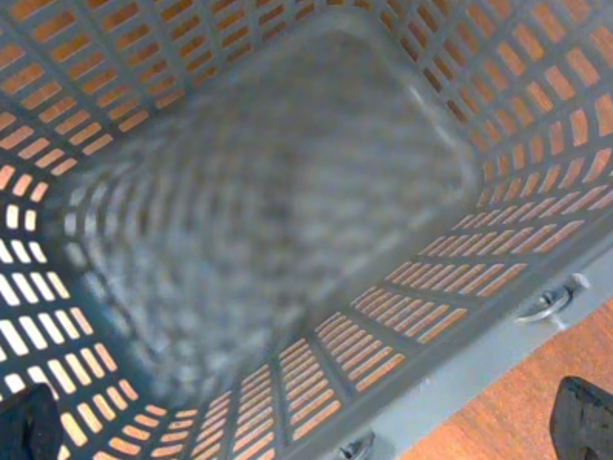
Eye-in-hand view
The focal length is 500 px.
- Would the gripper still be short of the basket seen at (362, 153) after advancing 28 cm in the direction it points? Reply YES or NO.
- YES
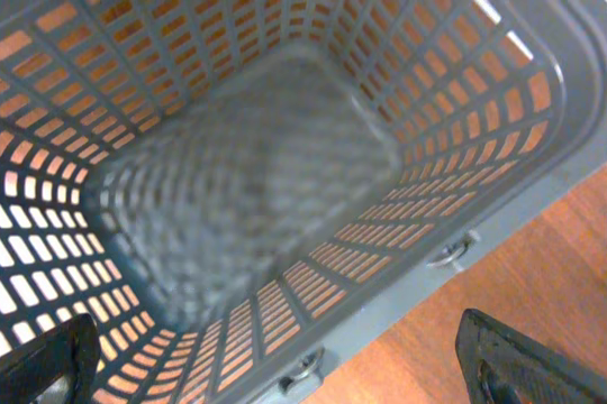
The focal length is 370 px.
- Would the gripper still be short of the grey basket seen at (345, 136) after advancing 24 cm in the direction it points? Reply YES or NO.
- YES
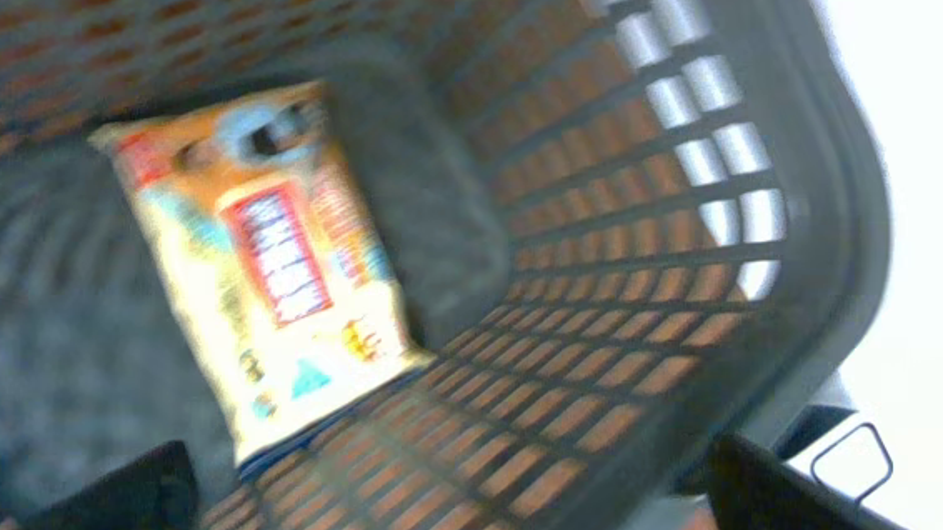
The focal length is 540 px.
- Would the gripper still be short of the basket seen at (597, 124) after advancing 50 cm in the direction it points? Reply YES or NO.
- NO
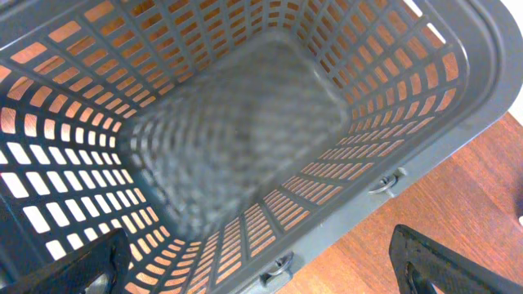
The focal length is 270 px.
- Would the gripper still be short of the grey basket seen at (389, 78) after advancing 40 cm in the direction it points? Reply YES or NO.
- NO
